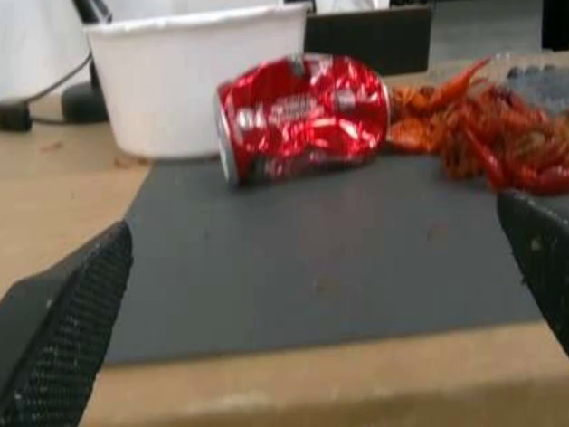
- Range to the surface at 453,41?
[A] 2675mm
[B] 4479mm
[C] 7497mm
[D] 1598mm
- A
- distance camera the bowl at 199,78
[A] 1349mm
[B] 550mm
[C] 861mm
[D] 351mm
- D
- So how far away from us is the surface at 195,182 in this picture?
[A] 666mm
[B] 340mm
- B
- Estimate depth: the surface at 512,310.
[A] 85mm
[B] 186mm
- B
